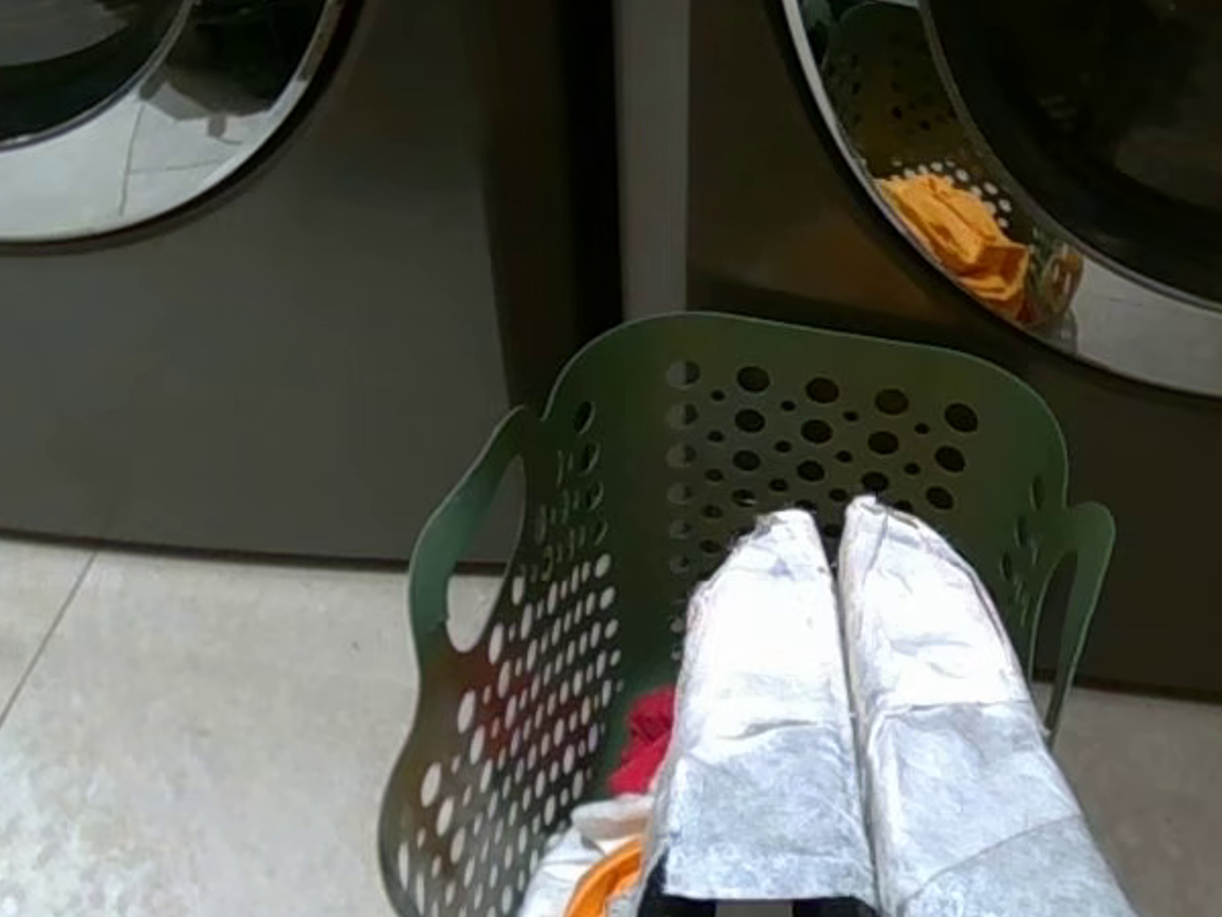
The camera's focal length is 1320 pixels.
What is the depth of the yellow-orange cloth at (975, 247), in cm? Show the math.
Physical span ~ 9.0 cm
Edges: (907, 174), (1023, 298)
Apparent span = sqrt((1023 - 907)**2 + (298 - 174)**2) = 170 px
Distance from the camera = focal length * physical span / apparent span = 1320 * 9.0 / 170 = 69.9 cm
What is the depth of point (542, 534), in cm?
69.0
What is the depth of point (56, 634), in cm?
94.8
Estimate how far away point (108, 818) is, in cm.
85.9
